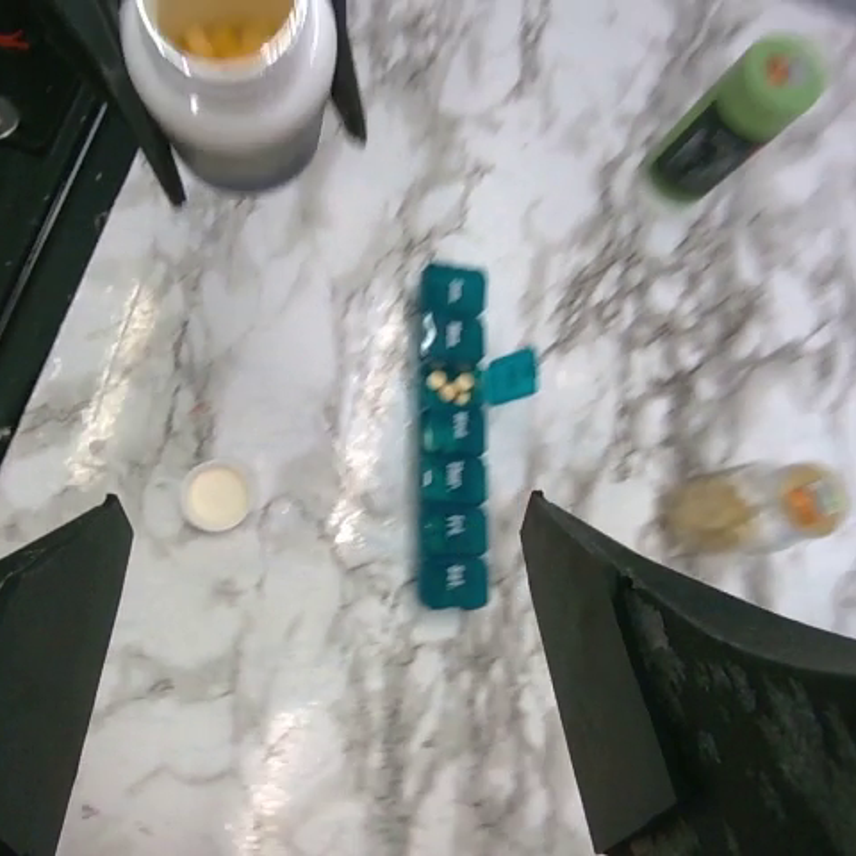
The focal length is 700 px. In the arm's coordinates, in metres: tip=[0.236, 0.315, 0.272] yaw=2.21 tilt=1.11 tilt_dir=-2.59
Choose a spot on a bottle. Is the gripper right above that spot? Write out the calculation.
Bottle: at (776, 81)
Going straight down, the gripper lands at: (257, 569)
Gap right in the image ≈ 0.280 m
Gap up in the image ≈ 0.266 m
Image right, in the arm's axes = (cos(yaw), sin(yaw)) = (cos(2.21), sin(2.21)) = (-0.597, 0.803)
Image up, in the arm's axes = (-sin(yaw), cos(yaw)) = (-0.803, -0.597)
Move = gap right × image right + gap up × image up = 0.280 × (-0.597, 0.803) + 0.266 × (-0.803, -0.597) = (-0.381, 0.066) m
New position = tip + move = (0.236, 0.315) + (-0.381, 0.066) = (-0.145, 0.381) m
Distance to move = √((-0.381)² + 0.066²) = 0.387 m
Lined up (within 0.02 m)? 0.387 ≥ 0.02, so no
